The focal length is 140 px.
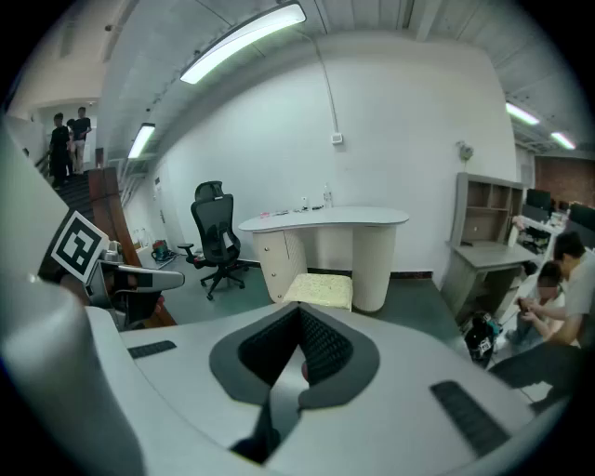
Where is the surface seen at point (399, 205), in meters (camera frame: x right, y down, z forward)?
(0.815, -0.239, 0.981)

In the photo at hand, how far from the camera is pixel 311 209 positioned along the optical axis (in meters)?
1.190

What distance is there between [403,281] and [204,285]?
2251 mm

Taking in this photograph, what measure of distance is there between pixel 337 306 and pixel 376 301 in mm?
500

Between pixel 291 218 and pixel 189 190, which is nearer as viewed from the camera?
pixel 291 218

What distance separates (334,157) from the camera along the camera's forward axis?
104.6 centimetres

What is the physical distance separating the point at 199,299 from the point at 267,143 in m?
1.785

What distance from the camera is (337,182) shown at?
1.101 meters

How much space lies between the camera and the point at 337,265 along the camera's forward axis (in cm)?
137.2

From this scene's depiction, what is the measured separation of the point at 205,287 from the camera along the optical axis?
1.484 metres

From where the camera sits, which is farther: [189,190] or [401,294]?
[189,190]

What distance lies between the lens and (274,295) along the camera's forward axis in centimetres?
110.3

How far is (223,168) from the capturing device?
1461 millimetres

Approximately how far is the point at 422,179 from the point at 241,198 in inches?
68.69

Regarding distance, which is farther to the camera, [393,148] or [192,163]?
[192,163]

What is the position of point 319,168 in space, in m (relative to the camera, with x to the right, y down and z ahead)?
(0.177, -0.565, 1.116)

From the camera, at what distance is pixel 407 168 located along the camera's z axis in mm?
867

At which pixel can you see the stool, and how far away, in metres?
[323, 289], 0.704 metres
